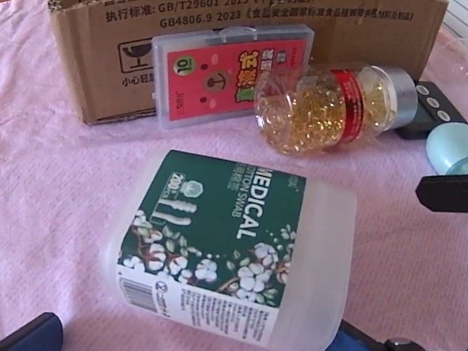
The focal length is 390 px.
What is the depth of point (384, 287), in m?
0.160
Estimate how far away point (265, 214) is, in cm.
13.1
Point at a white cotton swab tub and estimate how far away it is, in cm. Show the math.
Position in the image: (236, 247)
Edges: (119, 214), (348, 281)
Span in the image = √((348 - 119)² + (281 - 214)²) = 239 px
Physical span ≈ 8.0 cm
Depth = focal length · physical span / span in the image = 390 · 8.0 / 239 = 13.1 cm
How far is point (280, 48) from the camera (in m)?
0.189
